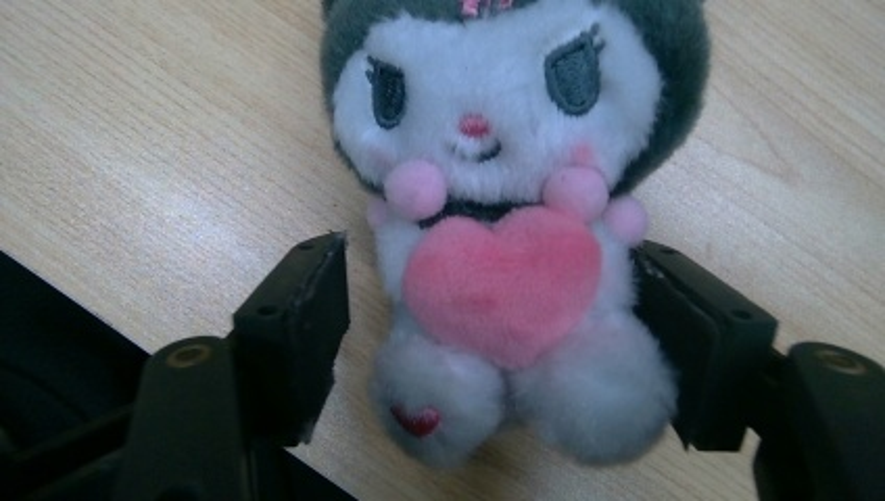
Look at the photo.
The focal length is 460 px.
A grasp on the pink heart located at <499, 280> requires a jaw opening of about 28 millimeters.
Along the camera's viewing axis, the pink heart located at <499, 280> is 68 millimeters out.
